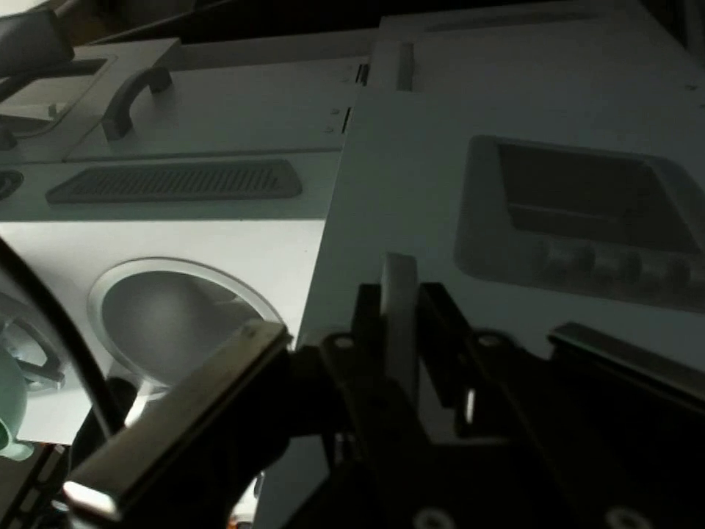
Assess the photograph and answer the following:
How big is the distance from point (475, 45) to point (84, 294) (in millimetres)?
394

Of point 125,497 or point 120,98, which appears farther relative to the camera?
point 120,98

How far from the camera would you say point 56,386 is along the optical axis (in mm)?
438

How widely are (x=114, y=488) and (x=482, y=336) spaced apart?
88 millimetres

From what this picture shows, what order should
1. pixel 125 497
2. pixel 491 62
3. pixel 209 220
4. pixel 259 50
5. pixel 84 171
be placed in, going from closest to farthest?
pixel 125 497
pixel 209 220
pixel 84 171
pixel 491 62
pixel 259 50

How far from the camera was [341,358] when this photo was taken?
0.120 meters

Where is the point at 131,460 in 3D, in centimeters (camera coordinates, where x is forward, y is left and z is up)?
(8.4, 3.6, -3.1)

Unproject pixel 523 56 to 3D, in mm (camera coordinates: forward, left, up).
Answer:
(459, -140, 172)

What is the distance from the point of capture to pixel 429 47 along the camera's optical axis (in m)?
0.498

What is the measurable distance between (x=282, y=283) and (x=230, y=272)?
0.118 feet

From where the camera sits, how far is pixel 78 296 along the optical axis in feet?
1.304

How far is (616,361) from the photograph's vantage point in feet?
0.400

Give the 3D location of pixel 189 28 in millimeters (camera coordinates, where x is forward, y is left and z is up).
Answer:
(667, 207, 299)

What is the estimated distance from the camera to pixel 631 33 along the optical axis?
488 millimetres

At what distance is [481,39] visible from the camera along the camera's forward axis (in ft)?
1.641

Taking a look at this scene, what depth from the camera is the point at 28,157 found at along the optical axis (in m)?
0.422

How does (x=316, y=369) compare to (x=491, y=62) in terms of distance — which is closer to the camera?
(x=316, y=369)

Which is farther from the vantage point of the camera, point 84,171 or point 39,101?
point 39,101

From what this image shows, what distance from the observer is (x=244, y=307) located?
0.442m

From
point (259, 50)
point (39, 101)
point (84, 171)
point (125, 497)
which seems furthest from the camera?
point (259, 50)

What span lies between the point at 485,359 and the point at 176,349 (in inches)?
14.76

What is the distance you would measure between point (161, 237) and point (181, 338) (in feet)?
0.431

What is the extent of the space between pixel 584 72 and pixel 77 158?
1.300 ft
